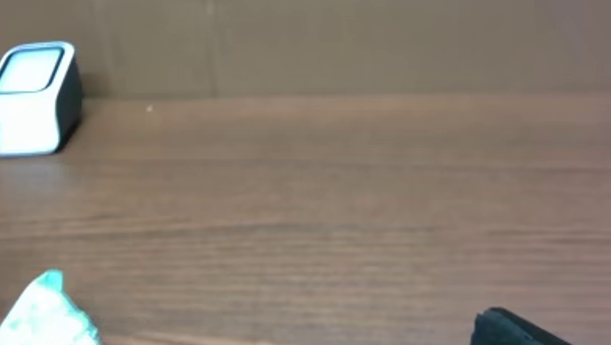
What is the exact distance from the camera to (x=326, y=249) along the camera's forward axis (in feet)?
1.260

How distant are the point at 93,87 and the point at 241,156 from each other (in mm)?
281

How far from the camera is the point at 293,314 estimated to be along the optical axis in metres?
0.330

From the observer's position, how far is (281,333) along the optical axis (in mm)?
318

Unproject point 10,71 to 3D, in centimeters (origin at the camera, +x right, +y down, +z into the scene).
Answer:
(-33.2, -11.3, 52.8)

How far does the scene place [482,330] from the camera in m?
0.101

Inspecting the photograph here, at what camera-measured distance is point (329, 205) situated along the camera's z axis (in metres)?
0.431

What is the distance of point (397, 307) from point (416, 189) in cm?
13.8

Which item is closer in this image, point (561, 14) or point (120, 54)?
point (561, 14)

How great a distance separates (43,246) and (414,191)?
1.013 feet

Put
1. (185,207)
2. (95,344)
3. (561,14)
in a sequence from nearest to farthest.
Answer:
1. (95,344)
2. (185,207)
3. (561,14)

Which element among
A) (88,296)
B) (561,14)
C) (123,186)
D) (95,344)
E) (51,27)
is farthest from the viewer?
(51,27)

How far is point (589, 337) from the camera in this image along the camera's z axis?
0.317 m

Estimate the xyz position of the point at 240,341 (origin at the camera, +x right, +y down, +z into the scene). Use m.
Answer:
(-0.040, 0.102, 0.313)

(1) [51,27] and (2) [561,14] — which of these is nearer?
(2) [561,14]

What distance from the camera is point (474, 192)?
44.3 centimetres

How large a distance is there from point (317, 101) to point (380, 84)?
0.077 m

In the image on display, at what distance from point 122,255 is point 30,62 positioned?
302 mm

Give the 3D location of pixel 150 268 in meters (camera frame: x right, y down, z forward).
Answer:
(-0.114, 0.070, 0.366)

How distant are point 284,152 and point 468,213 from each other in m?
0.180

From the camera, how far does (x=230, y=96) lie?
0.637 m

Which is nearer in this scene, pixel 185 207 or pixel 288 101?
pixel 185 207

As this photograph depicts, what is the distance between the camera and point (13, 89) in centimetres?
51.0
